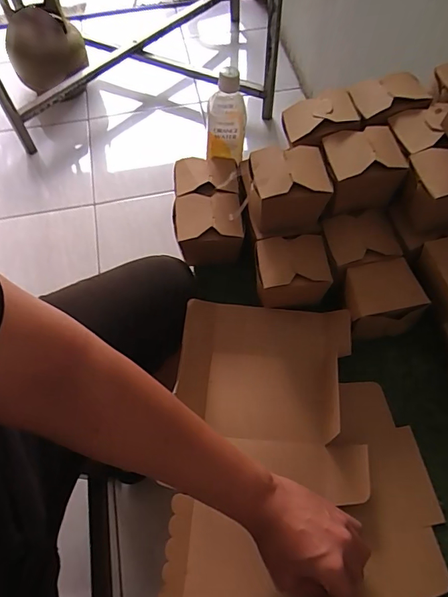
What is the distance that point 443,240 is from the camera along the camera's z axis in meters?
0.57

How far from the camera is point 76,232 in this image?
4.446ft

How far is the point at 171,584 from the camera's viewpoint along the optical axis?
1.476ft

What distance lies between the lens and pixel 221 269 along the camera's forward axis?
2.375 feet

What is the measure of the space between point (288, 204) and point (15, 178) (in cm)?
137.1

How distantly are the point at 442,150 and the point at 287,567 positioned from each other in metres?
0.54

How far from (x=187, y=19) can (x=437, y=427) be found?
189.0cm

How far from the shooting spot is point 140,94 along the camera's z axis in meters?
1.77

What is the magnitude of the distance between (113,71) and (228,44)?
1.848 ft

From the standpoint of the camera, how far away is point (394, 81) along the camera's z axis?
628mm

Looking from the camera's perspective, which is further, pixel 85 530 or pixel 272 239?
pixel 85 530

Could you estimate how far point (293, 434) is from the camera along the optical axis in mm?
557

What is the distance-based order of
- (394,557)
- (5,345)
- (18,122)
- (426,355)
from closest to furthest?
1. (5,345)
2. (394,557)
3. (426,355)
4. (18,122)

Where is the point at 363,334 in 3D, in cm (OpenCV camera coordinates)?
(20.5, 5.3, 61.8)

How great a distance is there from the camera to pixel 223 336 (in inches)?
24.54

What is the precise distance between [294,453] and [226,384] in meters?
0.13

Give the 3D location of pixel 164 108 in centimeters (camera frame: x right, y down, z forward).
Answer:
(-22.8, -73.2, 167.5)

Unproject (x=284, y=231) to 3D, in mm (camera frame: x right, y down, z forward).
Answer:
(90, -98, 631)

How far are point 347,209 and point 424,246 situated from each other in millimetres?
118

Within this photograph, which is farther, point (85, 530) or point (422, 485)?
point (85, 530)

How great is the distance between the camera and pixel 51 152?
174.0 cm

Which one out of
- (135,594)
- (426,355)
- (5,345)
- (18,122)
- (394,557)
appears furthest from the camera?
(18,122)

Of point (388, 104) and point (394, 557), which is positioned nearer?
point (394, 557)
